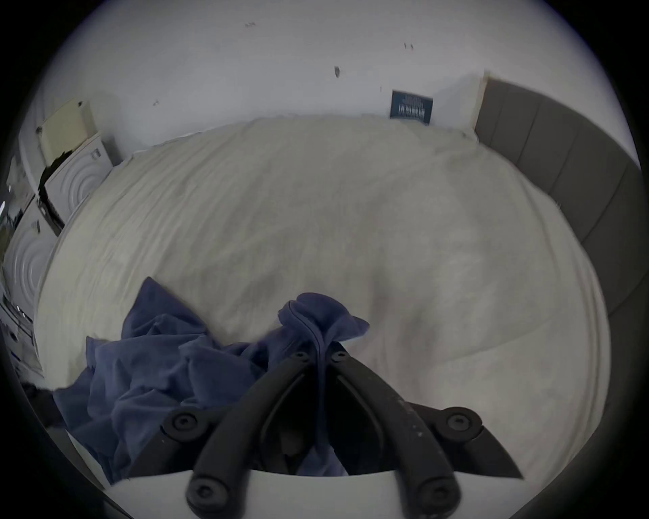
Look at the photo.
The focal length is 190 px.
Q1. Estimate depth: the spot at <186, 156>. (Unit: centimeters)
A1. about 39.3 cm

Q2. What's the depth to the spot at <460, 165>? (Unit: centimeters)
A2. about 28.9 cm

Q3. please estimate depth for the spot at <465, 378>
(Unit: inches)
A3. about 4.1 in

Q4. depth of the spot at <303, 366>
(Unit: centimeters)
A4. about 7.9 cm

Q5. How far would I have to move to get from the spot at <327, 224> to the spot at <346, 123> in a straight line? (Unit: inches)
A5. about 18.6 in

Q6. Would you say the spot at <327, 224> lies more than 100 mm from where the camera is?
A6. yes

